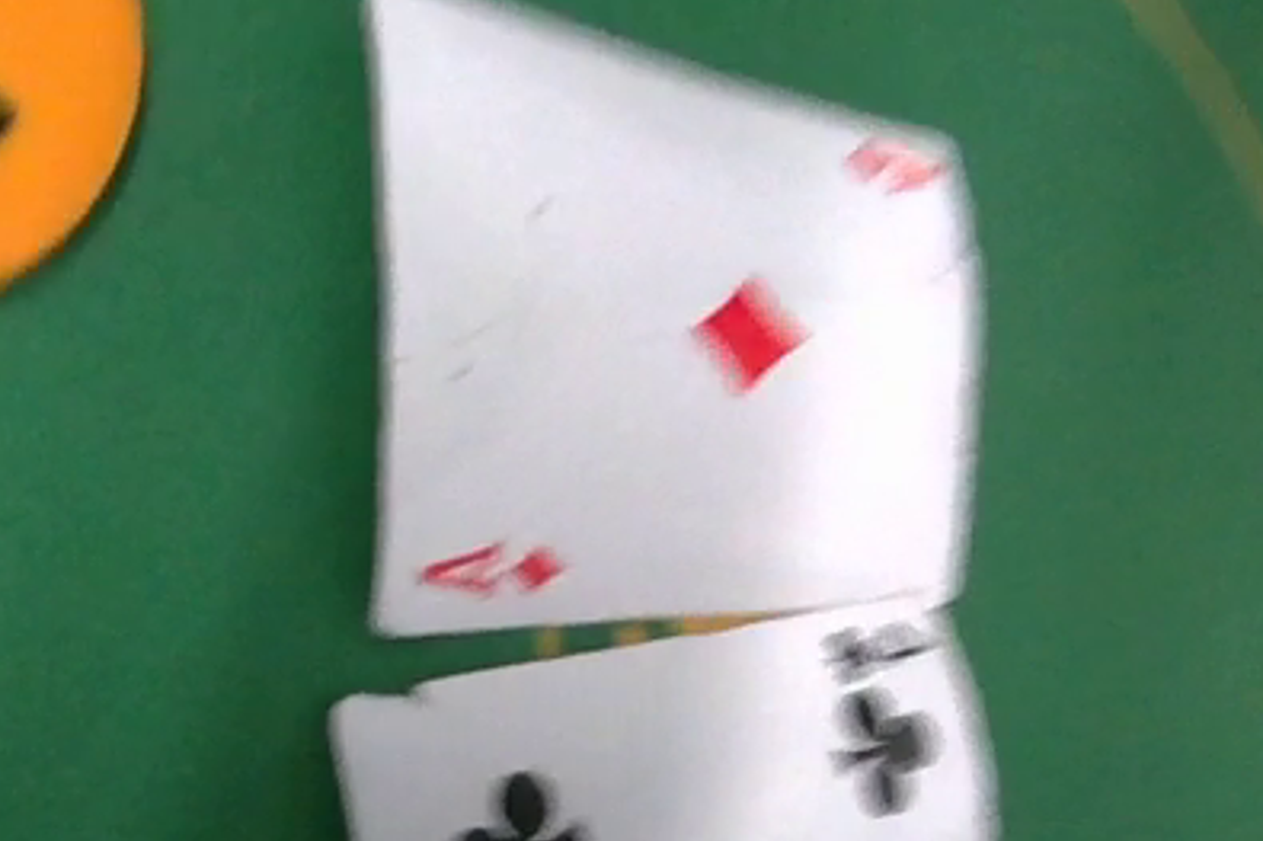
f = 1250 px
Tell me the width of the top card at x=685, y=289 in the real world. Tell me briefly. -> I'd estimate 6.1 centimetres.
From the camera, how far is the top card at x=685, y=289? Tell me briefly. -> Looks like 13.8 centimetres.
